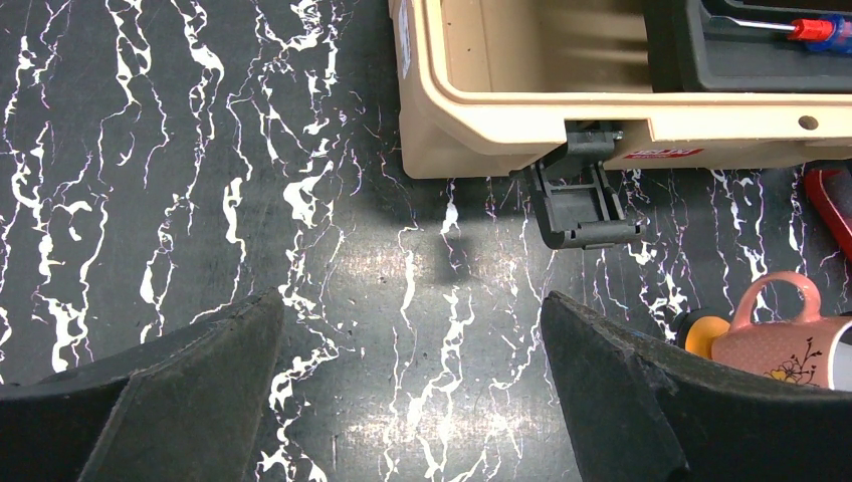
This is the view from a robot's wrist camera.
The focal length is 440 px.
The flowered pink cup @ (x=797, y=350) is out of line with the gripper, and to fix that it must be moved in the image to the left.
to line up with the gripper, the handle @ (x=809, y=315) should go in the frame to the left.
